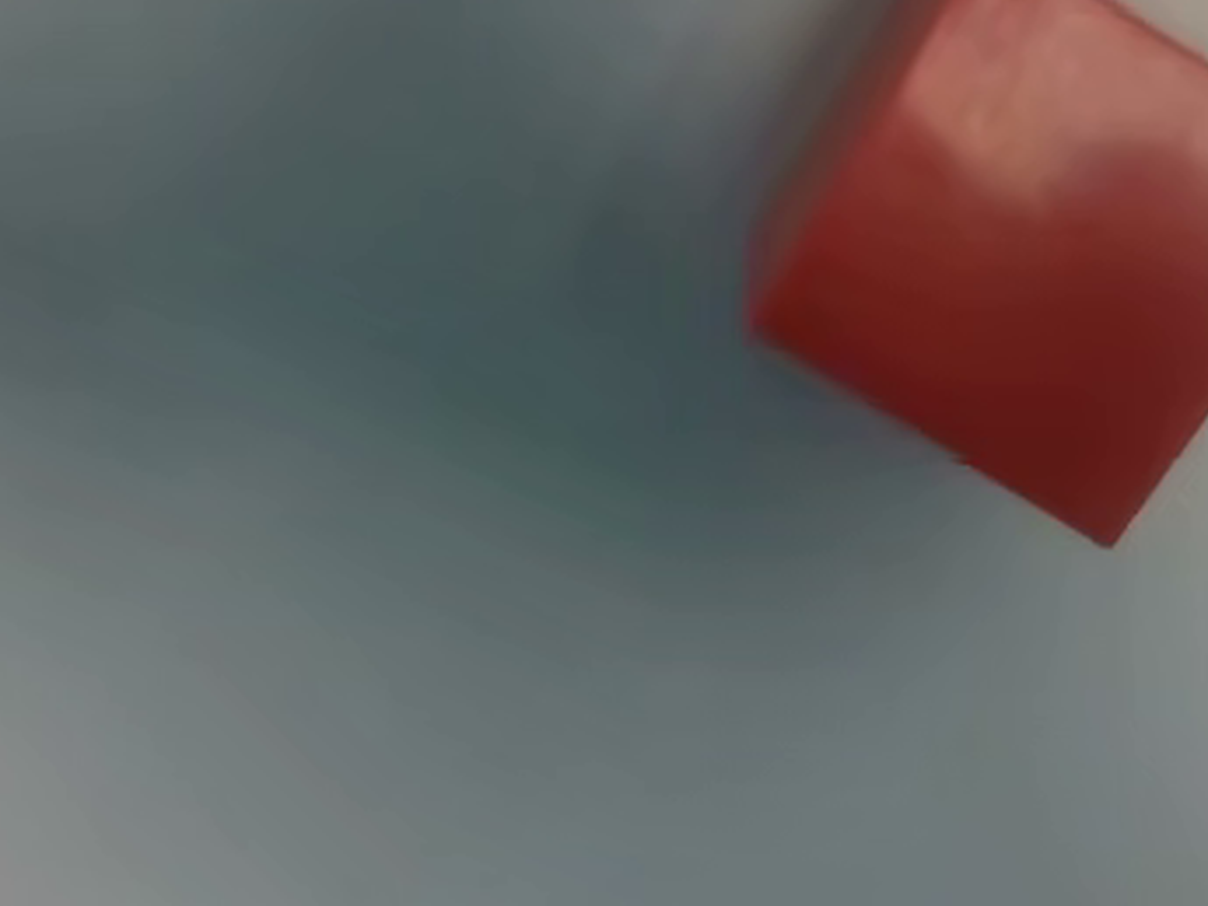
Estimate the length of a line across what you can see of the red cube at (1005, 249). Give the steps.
Physical span: about 4.0 cm
Edge pixels: (896, 422), (1148, 26)
Span in the image = sqrt((1148 - 896)^2 + (422 - 26)^2) = 469 px
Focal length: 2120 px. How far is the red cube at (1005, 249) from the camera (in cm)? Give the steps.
Distance = focal length * physical span / span in the image = 2120 * 4.0 / 469 = 18.1 cm
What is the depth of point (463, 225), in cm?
21.5
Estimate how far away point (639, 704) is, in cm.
22.6
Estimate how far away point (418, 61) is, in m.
0.210
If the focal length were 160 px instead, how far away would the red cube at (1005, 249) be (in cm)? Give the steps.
Distance = focal length * physical span / span in the image = 160 * 4.0 / 469 = 1.4 cm
